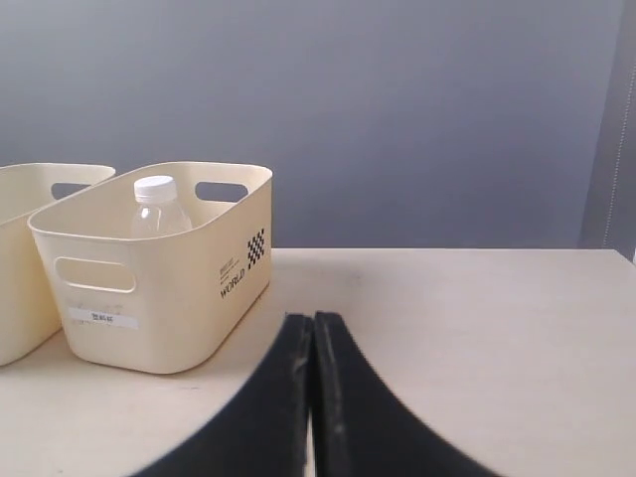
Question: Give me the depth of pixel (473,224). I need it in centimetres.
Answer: 96.5 centimetres.

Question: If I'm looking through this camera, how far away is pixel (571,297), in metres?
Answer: 0.567 metres.

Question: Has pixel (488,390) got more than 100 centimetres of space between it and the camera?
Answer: No.

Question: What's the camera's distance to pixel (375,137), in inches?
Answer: 36.1 inches.

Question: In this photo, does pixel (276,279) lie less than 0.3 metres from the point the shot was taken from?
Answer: No.

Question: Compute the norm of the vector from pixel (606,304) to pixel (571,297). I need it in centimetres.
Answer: 3.5 centimetres.

